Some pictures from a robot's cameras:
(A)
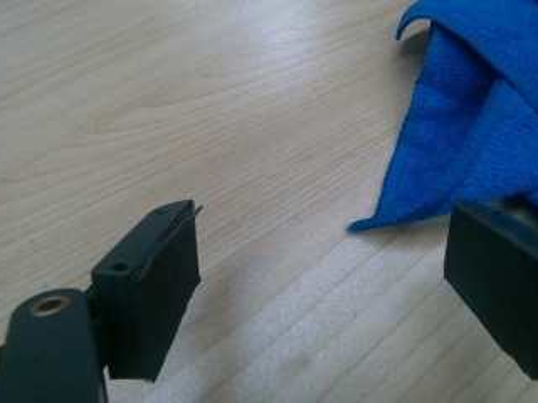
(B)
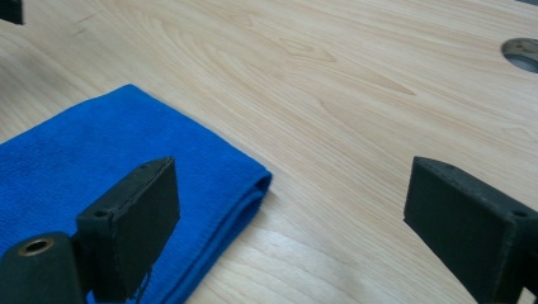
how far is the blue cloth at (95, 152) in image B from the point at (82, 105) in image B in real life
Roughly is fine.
39 mm
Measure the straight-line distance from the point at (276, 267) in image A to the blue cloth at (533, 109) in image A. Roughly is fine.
98 mm
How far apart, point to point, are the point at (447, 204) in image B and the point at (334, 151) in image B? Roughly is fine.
119 mm
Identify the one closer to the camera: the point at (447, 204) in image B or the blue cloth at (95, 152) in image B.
the point at (447, 204) in image B
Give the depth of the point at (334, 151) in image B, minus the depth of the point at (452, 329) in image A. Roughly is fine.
87 mm
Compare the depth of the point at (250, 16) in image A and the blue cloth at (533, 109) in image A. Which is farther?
the point at (250, 16) in image A
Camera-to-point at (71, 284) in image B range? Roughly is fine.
50 mm
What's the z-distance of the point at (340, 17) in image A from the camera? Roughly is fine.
185 mm
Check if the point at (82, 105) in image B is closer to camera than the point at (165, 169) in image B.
no
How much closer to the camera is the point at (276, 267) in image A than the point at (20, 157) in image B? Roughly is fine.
49 mm
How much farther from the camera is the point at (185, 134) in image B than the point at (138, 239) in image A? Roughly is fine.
101 mm
